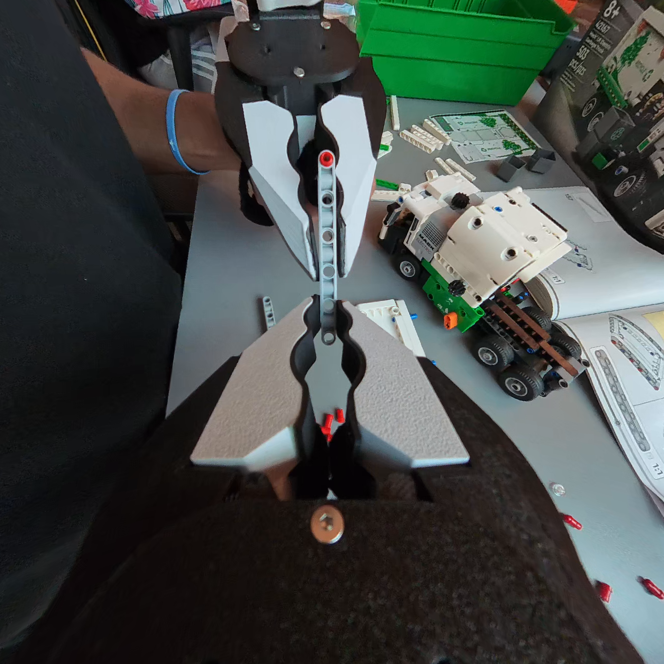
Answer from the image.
Prompt: Find the distance between pixel (x=655, y=121) and the camera. Report lengths in metres. A rough figure will do.
Response: About 0.32 m

Prompt: From the camera, how far is pixel (x=243, y=547), in metres? A rough figure will do.
Response: About 0.05 m

Prompt: camera to pixel (x=234, y=189) longer than camera to pixel (x=559, y=404)?
Response: Yes

Prompt: How far from pixel (x=44, y=251) is pixel (x=234, y=189), in metres? A rough figure will do.
Response: About 0.23 m

Prompt: I'm checking: pixel (x=609, y=121) further than 0.78 m from the camera?
Response: No

Prompt: What's the distance from my viewpoint to pixel (x=636, y=340), in metres? A rough figure will do.
Response: About 0.26 m

Prompt: Could you estimate how far pixel (x=44, y=251) is from the camera, in metres? A rough figure will do.
Response: About 0.14 m

